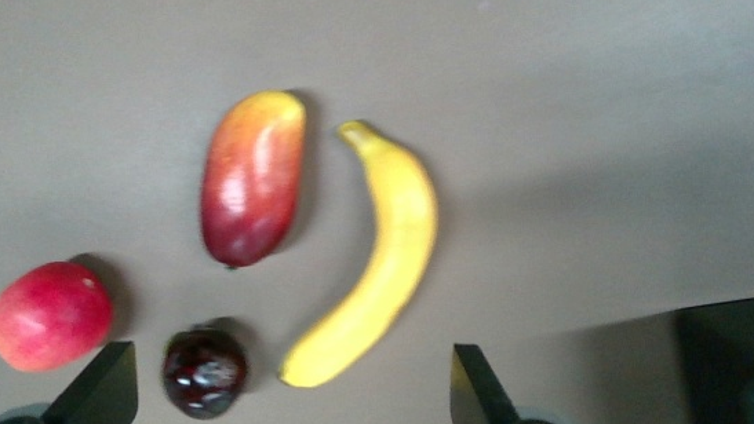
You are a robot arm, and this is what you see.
If you number the objects in this photo along a horizontal line so that the oblong red-and-yellow fruit at pixel (252, 179) gets a larger number than the plain pinkish-red round fruit at pixel (50, 315), do you start counting from the left or right?
=> Left.
Which way would a fan aimed from the small dark round fruit at pixel (207, 373) at the plain pinkish-red round fruit at pixel (50, 315) push the air, left or right as seen by the camera?
=> Left.
If rows were numbered upward starting from the bottom edge, which of the oblong red-and-yellow fruit at pixel (252, 179) or the small dark round fruit at pixel (207, 373) would be in a lower-numbered row?
=> The small dark round fruit.
Where would the oblong red-and-yellow fruit at pixel (252, 179) land, bottom or top, once the image is given a quarter-turn counterclockwise?
=> Bottom.
